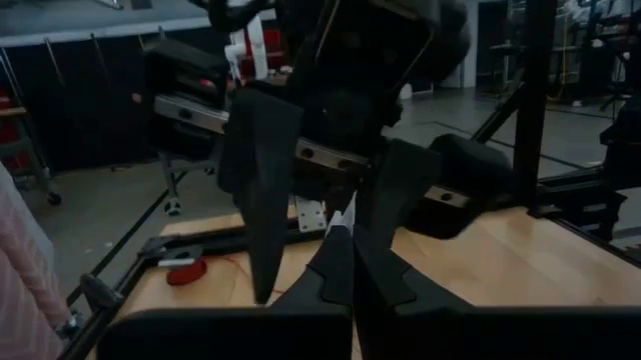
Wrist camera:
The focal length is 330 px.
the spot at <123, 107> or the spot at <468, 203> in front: The spot at <468, 203>.
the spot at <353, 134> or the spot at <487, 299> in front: The spot at <353, 134>.
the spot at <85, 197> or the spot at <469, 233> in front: The spot at <469, 233>.
